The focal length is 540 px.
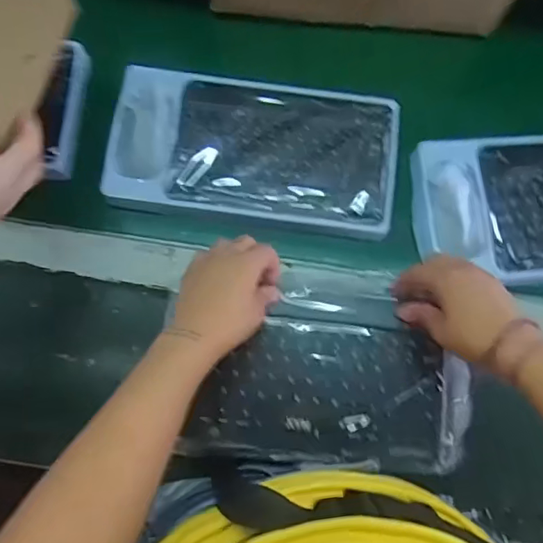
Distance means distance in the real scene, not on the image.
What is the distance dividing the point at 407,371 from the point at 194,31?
2.337ft

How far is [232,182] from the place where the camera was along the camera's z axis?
614mm

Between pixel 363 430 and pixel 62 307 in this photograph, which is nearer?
pixel 363 430

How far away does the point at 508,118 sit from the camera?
2.977ft

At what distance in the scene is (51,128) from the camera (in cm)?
62.4

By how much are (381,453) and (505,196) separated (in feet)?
1.073

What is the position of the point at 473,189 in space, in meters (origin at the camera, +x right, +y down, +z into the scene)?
(0.228, -0.092, 0.616)

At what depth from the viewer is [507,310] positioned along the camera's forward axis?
0.430 m

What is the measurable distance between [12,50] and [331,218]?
53.2 cm

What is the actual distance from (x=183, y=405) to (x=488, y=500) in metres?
0.357

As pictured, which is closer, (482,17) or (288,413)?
(288,413)

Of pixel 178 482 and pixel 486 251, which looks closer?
pixel 178 482

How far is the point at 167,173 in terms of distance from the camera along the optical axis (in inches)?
24.22

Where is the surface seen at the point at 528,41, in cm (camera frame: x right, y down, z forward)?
(39.6, -35.5, 84.0)

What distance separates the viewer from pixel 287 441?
492mm

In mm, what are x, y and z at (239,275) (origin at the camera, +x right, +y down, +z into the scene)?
(-27, 3, 461)

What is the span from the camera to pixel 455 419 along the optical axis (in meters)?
0.506

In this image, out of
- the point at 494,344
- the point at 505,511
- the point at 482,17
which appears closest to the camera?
the point at 494,344

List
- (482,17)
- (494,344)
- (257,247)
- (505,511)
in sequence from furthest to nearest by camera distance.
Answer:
1. (482,17)
2. (505,511)
3. (257,247)
4. (494,344)

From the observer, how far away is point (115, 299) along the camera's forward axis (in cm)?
61.1

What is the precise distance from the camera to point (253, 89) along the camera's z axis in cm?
65.6

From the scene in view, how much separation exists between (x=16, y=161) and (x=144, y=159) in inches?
6.35

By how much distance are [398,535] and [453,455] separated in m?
0.249
